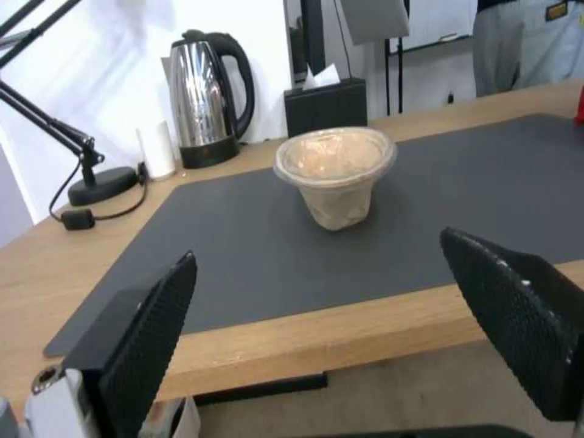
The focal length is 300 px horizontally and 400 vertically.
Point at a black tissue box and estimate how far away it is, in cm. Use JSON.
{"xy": [335, 105], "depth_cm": 72.0}
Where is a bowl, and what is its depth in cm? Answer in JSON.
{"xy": [335, 165], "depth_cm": 44.4}
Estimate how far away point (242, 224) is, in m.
0.425
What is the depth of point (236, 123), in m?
0.775
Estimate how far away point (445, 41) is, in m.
2.576
